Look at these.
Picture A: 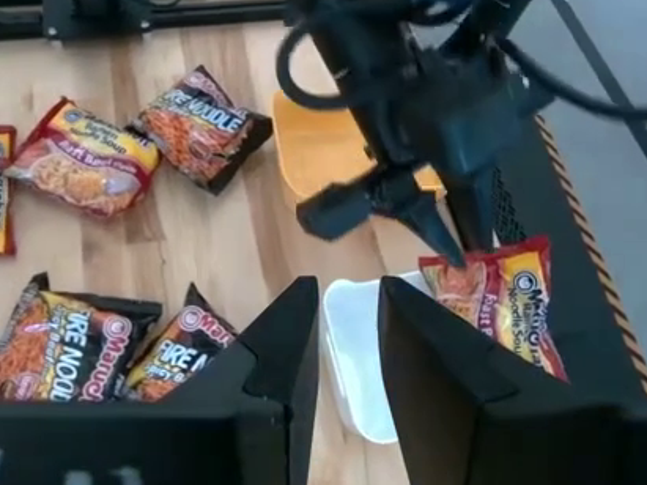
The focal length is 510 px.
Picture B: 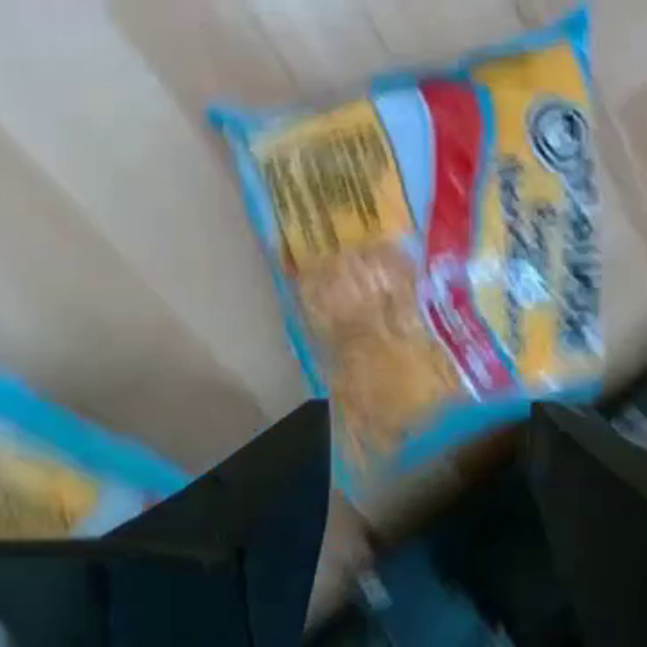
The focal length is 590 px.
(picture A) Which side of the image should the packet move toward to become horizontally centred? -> right
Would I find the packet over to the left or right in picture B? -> right
